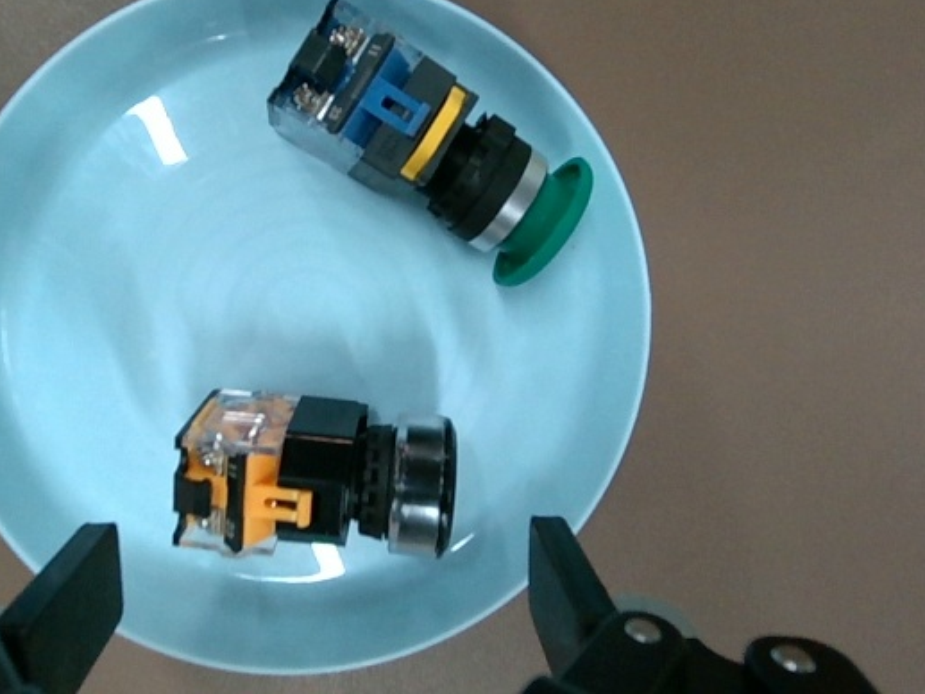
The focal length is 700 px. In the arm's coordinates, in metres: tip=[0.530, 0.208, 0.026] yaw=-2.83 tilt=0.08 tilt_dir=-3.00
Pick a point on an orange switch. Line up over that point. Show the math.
Orange switch: at (313, 478)
Spot straight below the gripper: (328, 534)
Error right in the picture ≈ -0.003 m
Error up in the picture ≈ 0.014 m
Picture right, in the arm's axes = (cos(yaw), sin(yaw)) = (cos(-2.83), sin(-2.83)) = (-0.952, -0.307)
Picture up, in the arm's axes = (-sin(yaw), cos(yaw)) = (0.307, -0.952)
Move = error right × picture right + error up × picture up = -0.003 × (-0.952, -0.307) + 0.014 × (0.307, -0.952) = (0.007, -0.012) m
Goal = tip + move = (0.530, 0.208) + (0.007, -0.012) = (0.537, 0.196) m
Distance to move = √(0.007² + (-0.012)²) = 0.014 m
Lined up before the move (within 0.02 m)? 0.014 < 0.02, so yes
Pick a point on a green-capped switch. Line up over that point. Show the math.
Green-capped switch: at (424, 145)
Spot straight below the gripper: (328, 534)
Error right in the picture ≈ 0.025 m
Error up in the picture ≈ 0.091 m
Picture right, in the arm's axes = (cos(yaw), sin(yaw)) = (cos(-2.83), sin(-2.83)) = (-0.952, -0.307)
Picture up, in the arm's axes = (-sin(yaw), cos(yaw)) = (0.307, -0.952)
Move = error right × picture right + error up × picture up = 0.025 × (-0.952, -0.307) + 0.091 × (0.307, -0.952) = (0.004, -0.094) m
Goal = tip + move = (0.530, 0.208) + (0.004, -0.094) = (0.534, 0.114) m
Distance to move = √(0.004² + (-0.094)²) = 0.094 m
Lined up before the move (within 0.02 m)? 0.094 ≥ 0.02, so no
